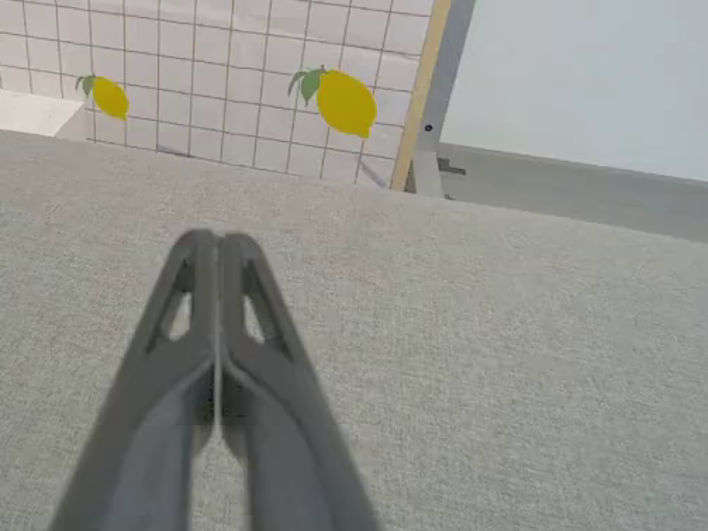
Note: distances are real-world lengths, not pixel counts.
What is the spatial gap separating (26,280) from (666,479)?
11.19 inches

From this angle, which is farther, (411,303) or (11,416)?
(411,303)

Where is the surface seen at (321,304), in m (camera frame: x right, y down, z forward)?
(-0.016, 0.019, 0.349)

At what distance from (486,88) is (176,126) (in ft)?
1.529

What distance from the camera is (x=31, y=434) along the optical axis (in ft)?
0.839

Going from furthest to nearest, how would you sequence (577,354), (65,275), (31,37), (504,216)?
(31,37) > (504,216) > (577,354) > (65,275)

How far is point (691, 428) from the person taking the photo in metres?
0.340

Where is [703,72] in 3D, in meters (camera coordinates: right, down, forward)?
(0.475, -0.271, 1.060)

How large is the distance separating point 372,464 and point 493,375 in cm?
8.2

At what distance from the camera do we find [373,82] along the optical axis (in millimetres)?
899

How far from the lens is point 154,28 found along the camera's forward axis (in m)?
0.865

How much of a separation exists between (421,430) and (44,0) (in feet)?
2.664

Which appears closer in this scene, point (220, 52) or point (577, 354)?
point (577, 354)

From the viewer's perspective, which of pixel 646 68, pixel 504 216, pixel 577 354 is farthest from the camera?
pixel 646 68

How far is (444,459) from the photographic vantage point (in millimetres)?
292

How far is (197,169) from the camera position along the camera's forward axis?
439mm

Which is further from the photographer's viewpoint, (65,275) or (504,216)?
(504,216)

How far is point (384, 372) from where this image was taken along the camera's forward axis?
1.055ft

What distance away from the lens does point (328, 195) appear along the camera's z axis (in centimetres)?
44.3

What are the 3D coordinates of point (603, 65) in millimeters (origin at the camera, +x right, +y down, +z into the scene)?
(348, -286, 1059)

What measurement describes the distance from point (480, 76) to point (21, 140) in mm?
788

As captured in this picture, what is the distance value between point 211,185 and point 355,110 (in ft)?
1.736

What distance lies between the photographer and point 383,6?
842 millimetres
